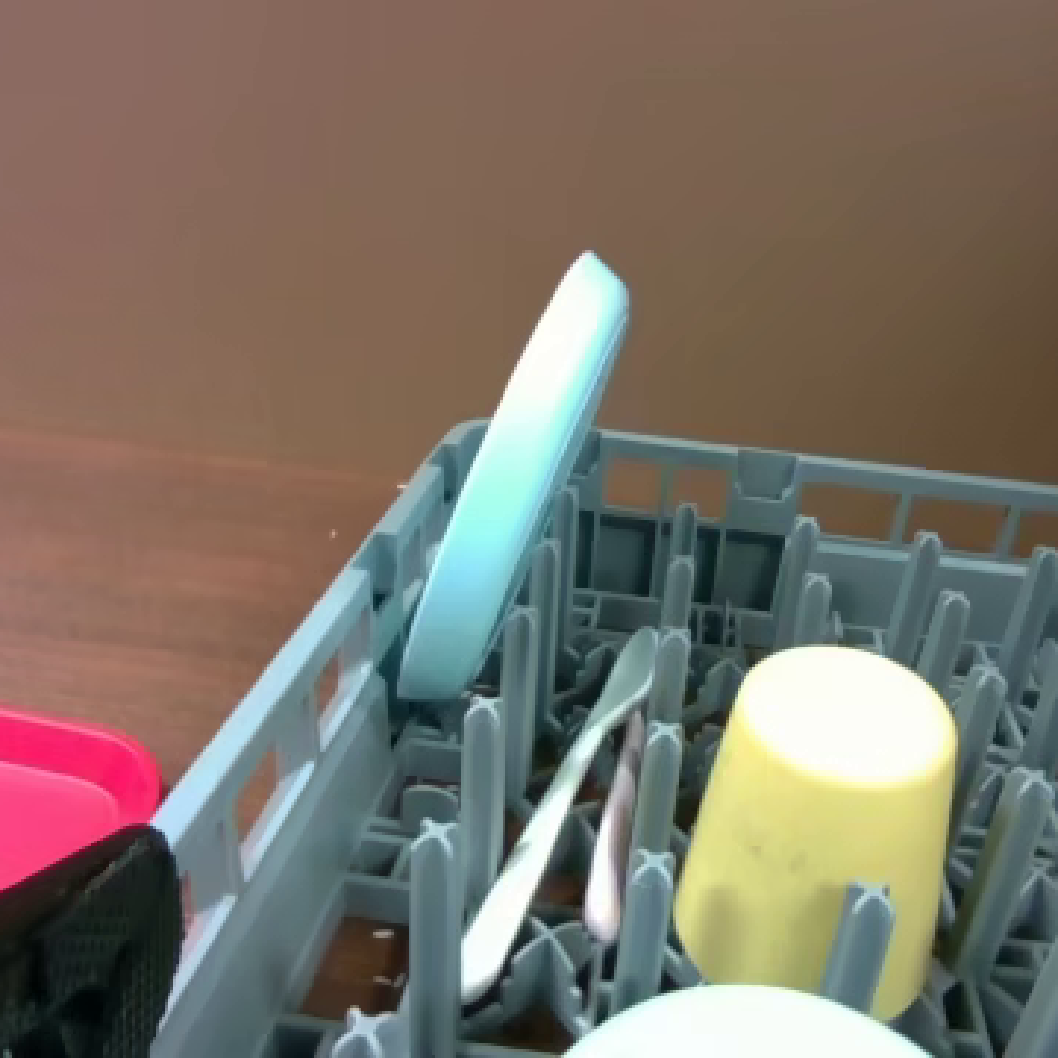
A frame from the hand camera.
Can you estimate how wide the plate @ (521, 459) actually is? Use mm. 24
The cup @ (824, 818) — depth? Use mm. 228
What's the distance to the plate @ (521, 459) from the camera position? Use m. 0.28
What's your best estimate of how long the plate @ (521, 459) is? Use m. 0.15
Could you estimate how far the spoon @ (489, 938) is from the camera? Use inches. 11
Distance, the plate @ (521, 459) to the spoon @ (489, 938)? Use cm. 14
